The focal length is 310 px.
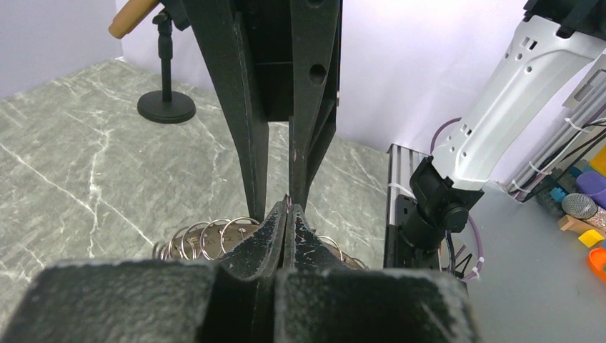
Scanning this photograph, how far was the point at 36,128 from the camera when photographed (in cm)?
50.2

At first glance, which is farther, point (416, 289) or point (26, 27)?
point (26, 27)

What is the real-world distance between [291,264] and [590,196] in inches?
31.71

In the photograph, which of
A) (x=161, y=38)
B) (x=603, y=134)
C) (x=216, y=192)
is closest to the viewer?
(x=216, y=192)

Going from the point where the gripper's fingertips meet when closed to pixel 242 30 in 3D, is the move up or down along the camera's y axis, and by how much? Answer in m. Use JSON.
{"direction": "up", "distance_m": 0.083}

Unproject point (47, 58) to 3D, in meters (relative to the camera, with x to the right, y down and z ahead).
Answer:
(-0.495, -0.222, 0.592)

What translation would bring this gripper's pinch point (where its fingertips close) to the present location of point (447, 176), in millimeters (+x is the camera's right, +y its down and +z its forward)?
(193, -13, 246)

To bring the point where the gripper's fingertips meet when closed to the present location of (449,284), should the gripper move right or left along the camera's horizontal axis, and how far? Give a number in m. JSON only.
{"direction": "right", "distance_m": 0.022}

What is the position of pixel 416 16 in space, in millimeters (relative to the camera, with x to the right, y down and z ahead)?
(216, -294, 575)

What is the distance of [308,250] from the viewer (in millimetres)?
89

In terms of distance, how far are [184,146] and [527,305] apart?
61.4 cm

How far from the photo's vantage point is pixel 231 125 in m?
0.154

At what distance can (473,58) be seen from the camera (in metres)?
0.594

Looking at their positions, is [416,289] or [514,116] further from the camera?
[514,116]

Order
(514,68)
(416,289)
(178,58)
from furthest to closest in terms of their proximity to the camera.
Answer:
1. (178,58)
2. (514,68)
3. (416,289)

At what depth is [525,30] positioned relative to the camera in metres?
0.307

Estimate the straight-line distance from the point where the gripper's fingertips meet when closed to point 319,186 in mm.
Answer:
415

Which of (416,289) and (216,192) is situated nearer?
(416,289)

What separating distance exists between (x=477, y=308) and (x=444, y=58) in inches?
17.92

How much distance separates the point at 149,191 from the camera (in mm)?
460

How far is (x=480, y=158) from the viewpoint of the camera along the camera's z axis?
37.5 centimetres

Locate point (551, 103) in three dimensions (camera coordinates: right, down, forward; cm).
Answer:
(49.6, -13.8, 60.7)

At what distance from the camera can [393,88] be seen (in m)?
0.665

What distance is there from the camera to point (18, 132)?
0.486m

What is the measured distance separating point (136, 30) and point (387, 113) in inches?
24.48

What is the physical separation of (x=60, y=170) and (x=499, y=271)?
2.306 feet

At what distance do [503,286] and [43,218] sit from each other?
2.170ft
